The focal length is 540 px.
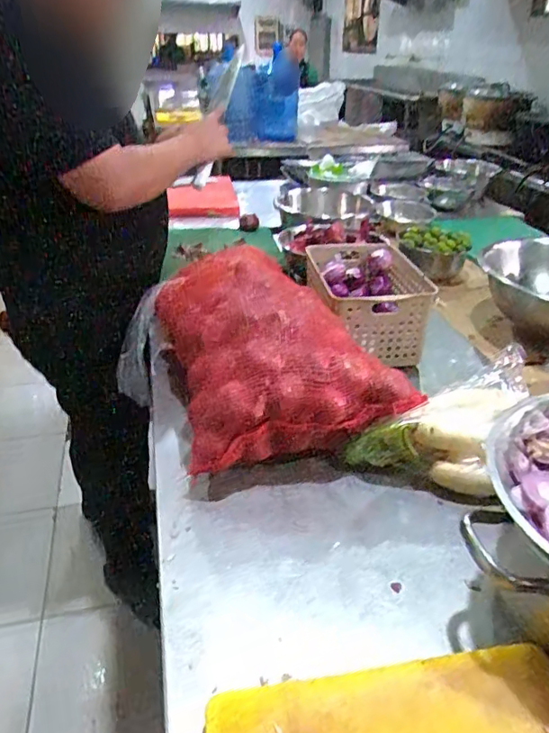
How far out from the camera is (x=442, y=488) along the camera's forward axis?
0.683 metres

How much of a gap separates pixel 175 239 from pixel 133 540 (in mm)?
886

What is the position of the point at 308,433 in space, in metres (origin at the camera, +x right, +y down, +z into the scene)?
(0.043, 0.086, 0.689)

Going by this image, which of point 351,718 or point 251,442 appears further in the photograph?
point 251,442

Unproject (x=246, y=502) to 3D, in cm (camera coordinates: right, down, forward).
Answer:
(-3.5, 16.7, 66.3)

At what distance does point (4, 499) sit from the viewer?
6.438ft

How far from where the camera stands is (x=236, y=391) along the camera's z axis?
2.140 feet

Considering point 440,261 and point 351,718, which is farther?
point 440,261

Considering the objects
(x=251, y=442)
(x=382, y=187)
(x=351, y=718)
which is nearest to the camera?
(x=351, y=718)

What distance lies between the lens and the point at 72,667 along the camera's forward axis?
4.752 ft

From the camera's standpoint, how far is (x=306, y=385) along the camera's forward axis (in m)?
0.670

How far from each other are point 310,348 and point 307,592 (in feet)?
0.959

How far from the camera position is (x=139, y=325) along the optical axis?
106.8 cm

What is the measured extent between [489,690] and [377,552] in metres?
0.182

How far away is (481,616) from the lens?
0.536 metres

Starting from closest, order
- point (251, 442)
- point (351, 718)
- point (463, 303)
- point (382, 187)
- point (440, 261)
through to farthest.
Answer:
point (351, 718)
point (251, 442)
point (463, 303)
point (440, 261)
point (382, 187)

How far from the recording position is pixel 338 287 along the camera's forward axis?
106.0 cm

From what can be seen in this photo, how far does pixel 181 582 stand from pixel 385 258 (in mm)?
769

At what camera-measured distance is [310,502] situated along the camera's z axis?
667mm

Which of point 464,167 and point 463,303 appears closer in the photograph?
point 463,303

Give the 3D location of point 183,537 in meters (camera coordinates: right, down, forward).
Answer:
(-0.104, 0.194, 0.611)

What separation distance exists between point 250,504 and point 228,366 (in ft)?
0.575

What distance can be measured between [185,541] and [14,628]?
1.170 meters
